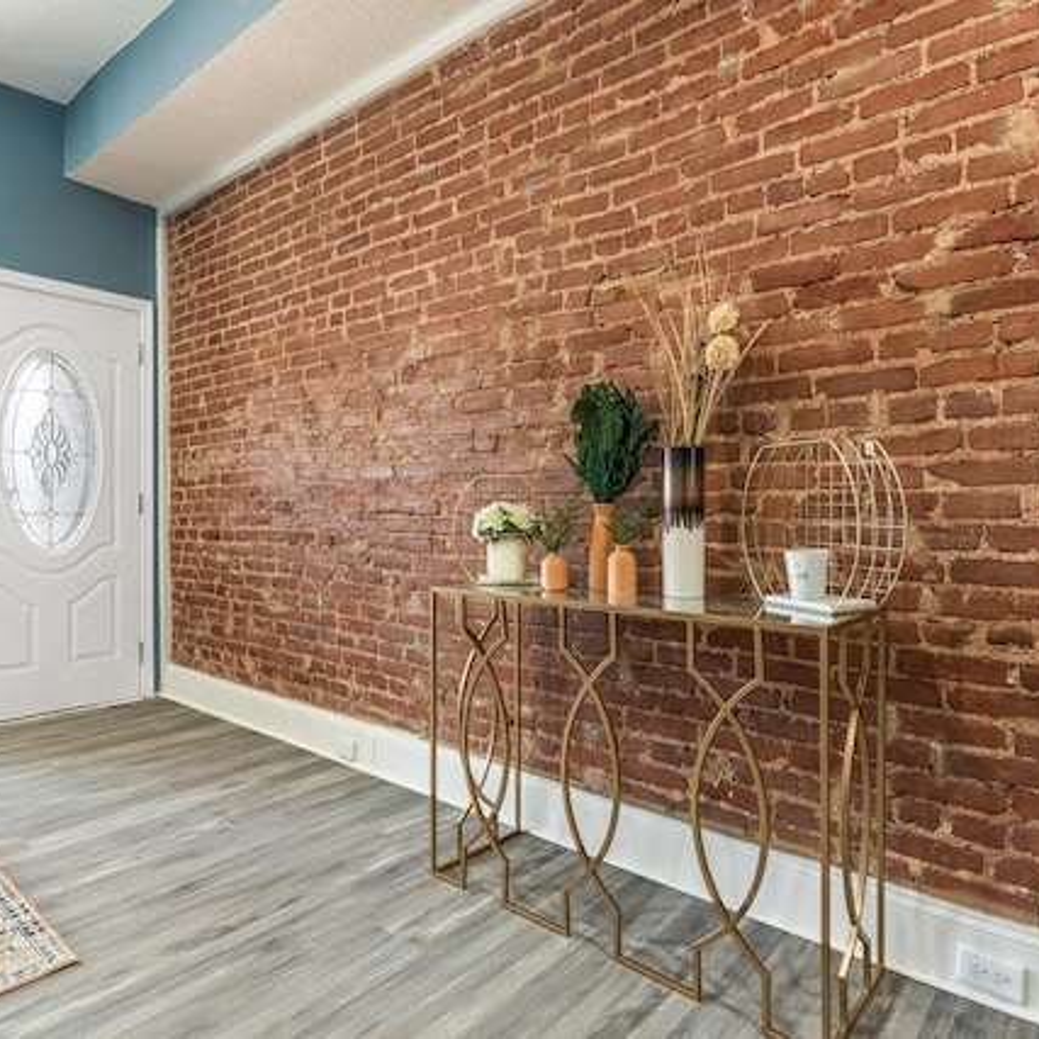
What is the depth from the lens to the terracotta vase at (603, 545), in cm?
212.1
